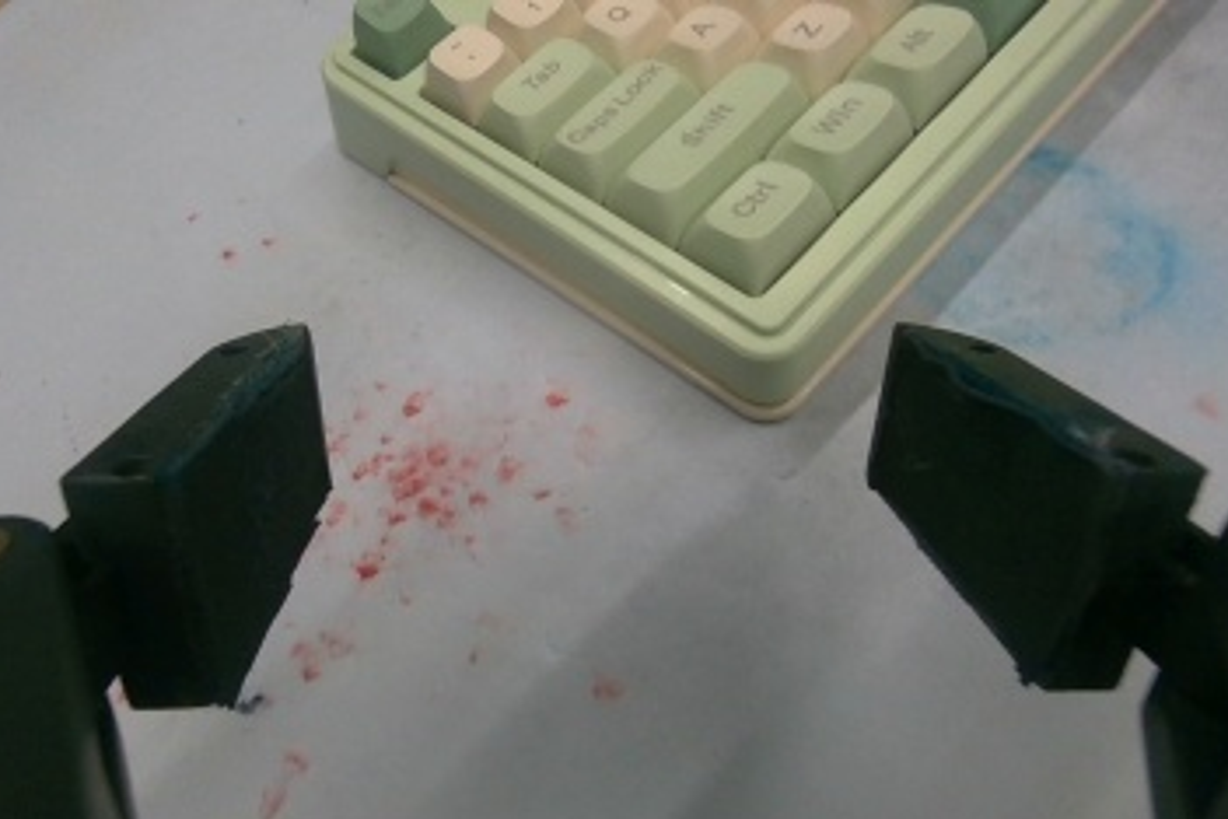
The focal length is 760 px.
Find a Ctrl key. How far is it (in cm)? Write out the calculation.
Position in the image: (767, 215)
Endpoints: (717, 270), (806, 176)
Span in pixels = sqrt((806 - 717)^2 + (270 - 176)^2) = 129 px
Real span: about 2.2 cm
Distance from the camera = focal length * real span / span in pixels = 760 * 2.2 / 129 = 13.0 cm
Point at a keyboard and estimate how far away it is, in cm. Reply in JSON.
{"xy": [722, 162], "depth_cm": 13.7}
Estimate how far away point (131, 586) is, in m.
0.07
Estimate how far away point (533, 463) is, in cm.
15.1
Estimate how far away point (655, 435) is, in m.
0.15
